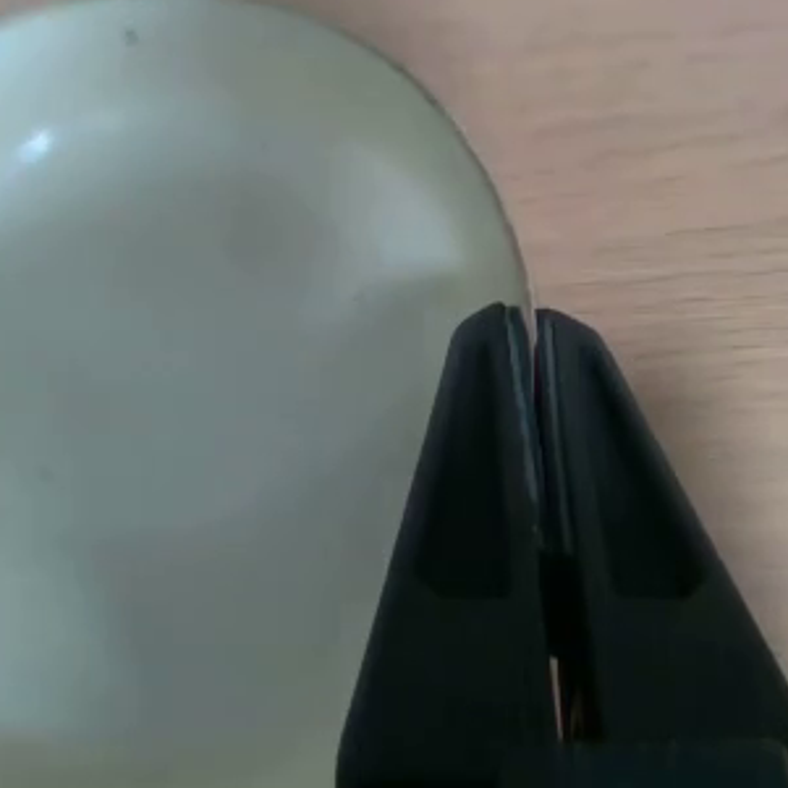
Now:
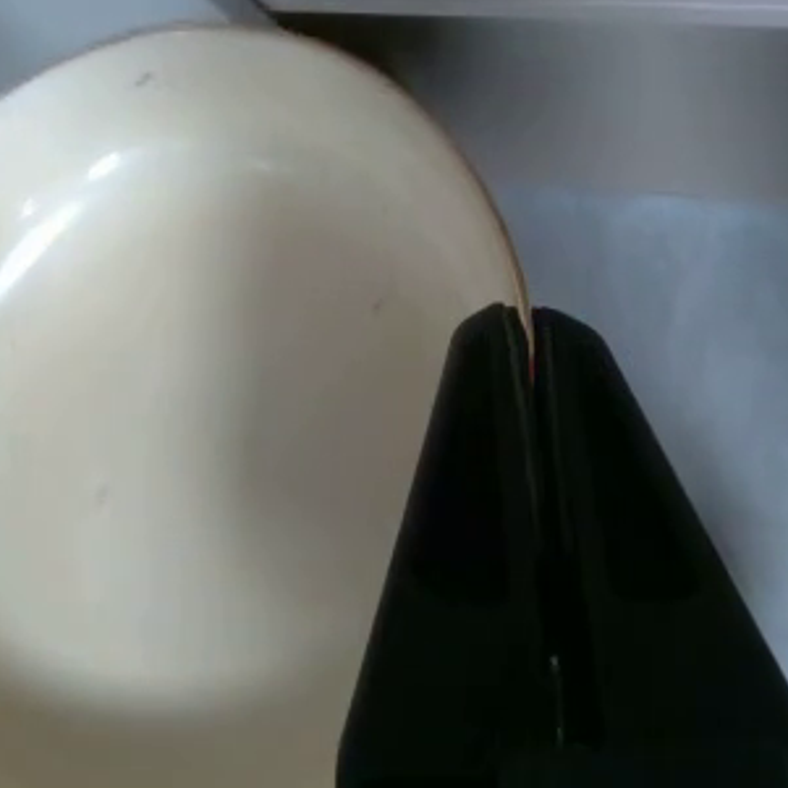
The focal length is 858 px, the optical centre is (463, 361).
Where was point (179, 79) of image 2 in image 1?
moved
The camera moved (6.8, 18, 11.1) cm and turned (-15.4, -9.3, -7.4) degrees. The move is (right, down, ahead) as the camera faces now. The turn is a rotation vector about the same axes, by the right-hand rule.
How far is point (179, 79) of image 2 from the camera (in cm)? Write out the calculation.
Match in image 1: it moved, so can't triangulate
Depth by eye ≈ 17.2 cm
